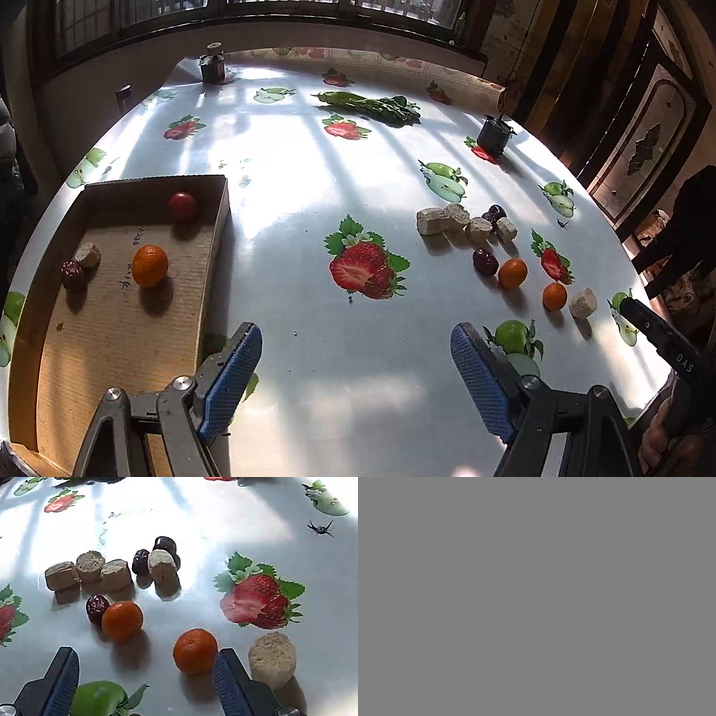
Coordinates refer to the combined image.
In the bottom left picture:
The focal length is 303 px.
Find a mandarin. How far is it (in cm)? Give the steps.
Pixel: (122, 621)
Opposite edges: (103, 634), (140, 607)
Size in pixels = √((140 − 103)² + (634 − 607)²) = 46 px
True size ≈ 3.5 cm
Distance = focal length × true size / size in pixels = 303 × 3.5 / 46 = 23.1 cm
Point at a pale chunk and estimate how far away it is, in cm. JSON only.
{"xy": [273, 658], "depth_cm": 16.5}
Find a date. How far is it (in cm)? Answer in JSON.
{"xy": [96, 608], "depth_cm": 25.4}
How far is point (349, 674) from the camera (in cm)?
16.4
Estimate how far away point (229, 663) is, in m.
0.10
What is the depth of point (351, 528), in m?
0.26
